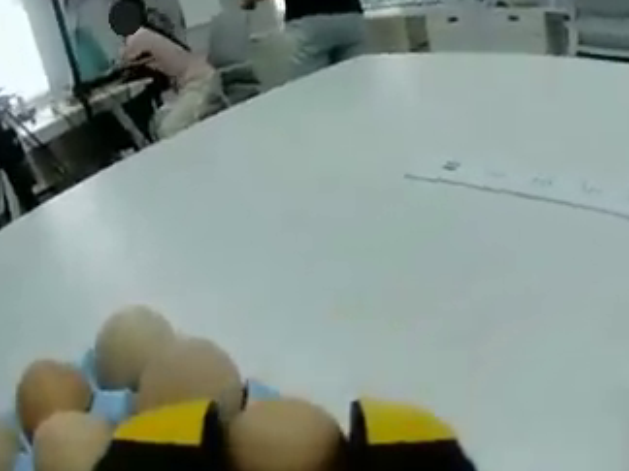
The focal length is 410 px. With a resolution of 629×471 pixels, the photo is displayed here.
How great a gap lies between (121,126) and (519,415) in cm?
222.4

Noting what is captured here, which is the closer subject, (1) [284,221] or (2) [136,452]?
(2) [136,452]

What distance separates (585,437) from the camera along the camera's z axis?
121mm

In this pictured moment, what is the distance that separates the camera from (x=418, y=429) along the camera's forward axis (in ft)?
0.287

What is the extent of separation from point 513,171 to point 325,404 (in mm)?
249

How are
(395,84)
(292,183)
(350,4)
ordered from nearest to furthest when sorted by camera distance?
(292,183) → (395,84) → (350,4)

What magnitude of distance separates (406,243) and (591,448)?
0.172 metres

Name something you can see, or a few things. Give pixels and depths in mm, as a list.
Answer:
- egg [284, 460]: 89 mm

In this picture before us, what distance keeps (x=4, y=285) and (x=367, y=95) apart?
0.551 metres

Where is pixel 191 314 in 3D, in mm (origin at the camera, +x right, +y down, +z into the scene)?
(-75, 50, 240)

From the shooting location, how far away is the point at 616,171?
0.274 m

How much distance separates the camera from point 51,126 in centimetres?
158.0

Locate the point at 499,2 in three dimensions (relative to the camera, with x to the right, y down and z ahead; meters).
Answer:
(1.178, -1.410, 2.031)

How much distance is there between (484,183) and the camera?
30.5 cm

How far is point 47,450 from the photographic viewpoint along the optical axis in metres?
0.103

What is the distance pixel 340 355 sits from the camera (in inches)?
7.59

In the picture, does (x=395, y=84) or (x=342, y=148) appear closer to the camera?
(x=342, y=148)

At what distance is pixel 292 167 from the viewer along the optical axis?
1.335 ft
